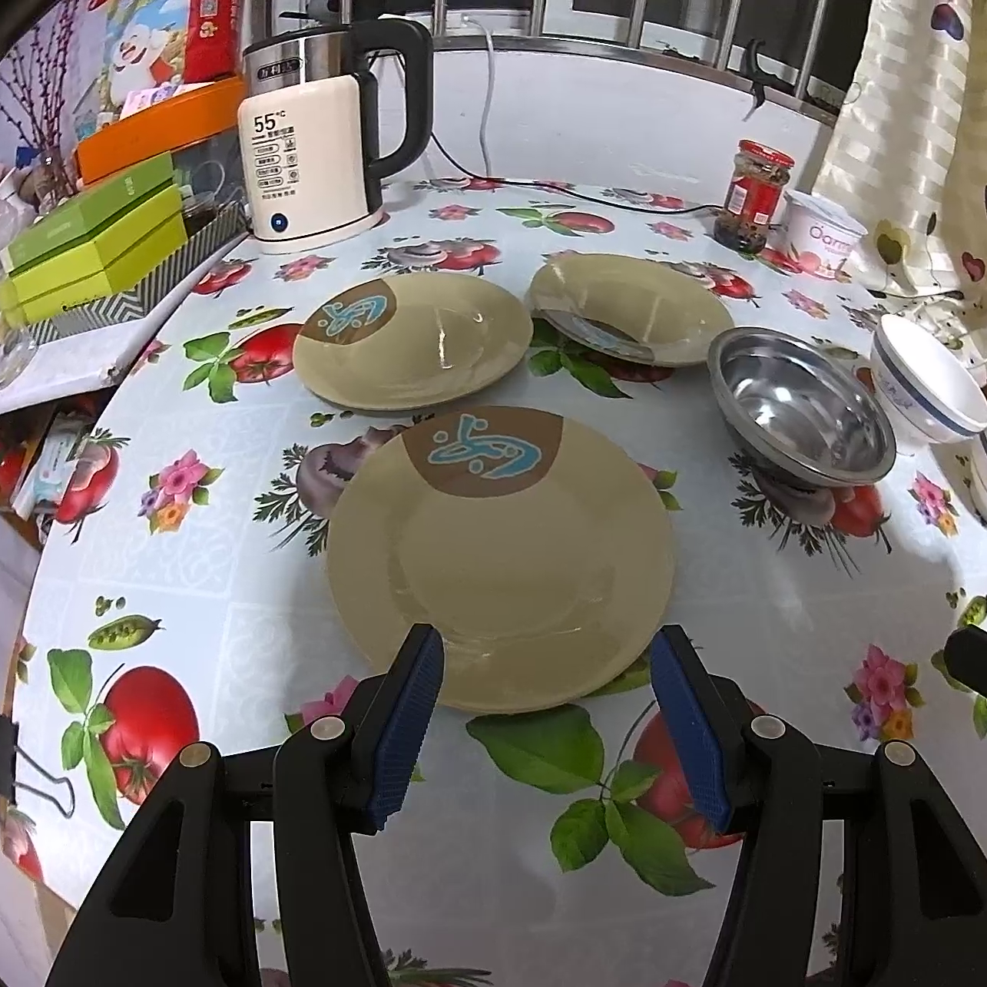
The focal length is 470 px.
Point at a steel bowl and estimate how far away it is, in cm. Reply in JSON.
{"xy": [799, 414], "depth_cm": 28.2}
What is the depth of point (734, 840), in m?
0.143
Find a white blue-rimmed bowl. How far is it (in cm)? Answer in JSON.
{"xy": [923, 379], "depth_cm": 22.0}
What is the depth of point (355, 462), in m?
0.228
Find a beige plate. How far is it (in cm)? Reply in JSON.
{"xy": [509, 528], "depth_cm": 21.1}
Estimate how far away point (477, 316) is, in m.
0.290
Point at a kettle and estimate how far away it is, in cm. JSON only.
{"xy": [313, 185], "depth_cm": 32.2}
